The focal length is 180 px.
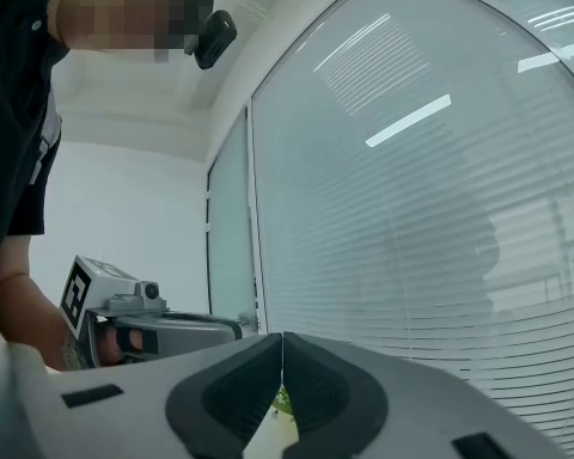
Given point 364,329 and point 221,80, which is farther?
point 221,80

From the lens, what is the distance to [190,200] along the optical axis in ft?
5.316

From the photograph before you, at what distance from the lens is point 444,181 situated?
0.303m

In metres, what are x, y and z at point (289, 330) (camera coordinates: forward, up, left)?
(0.605, -0.371, -0.013)

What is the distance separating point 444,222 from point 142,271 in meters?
1.769

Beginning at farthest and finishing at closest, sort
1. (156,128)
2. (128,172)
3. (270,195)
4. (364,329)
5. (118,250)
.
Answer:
(156,128) → (128,172) → (118,250) → (270,195) → (364,329)

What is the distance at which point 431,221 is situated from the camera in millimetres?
322

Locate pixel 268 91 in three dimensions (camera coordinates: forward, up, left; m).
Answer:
(0.916, 0.805, 0.101)

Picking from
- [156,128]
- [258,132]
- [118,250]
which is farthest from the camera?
[156,128]

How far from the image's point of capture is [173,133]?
1.801m

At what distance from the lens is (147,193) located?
1388mm

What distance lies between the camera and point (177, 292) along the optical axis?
1.313 metres

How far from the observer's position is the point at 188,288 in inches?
54.19

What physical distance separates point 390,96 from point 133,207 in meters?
1.840

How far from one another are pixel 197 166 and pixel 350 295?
1.934 metres

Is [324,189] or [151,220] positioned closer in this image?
[324,189]

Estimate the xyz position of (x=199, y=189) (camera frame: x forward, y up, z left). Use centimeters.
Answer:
(170.2, 41.5, 88.4)

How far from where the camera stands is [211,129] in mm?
1922

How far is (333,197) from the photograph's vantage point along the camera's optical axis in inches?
20.75

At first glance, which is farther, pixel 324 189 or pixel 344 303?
pixel 324 189

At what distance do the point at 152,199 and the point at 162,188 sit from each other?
14.3cm

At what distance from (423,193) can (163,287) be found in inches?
66.75

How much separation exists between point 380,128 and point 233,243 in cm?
91.0
